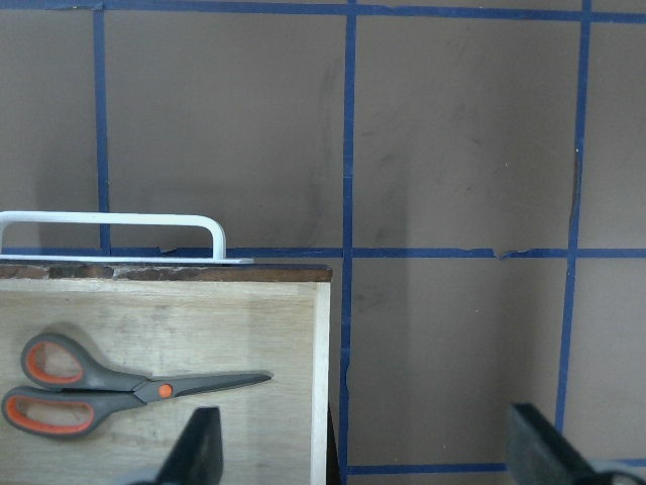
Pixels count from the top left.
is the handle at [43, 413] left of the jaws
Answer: yes
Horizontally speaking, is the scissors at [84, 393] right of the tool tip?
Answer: no
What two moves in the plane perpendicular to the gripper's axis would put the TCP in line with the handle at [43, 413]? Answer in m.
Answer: You'd move 0.231 metres left and 0.092 metres down.
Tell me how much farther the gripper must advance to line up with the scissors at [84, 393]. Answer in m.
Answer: Looks like 0.192 metres.
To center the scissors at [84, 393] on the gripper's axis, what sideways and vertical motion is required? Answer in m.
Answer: It's 0.198 metres left and 0.075 metres down.
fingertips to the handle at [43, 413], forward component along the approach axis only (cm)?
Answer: 19.3 centimetres ahead.
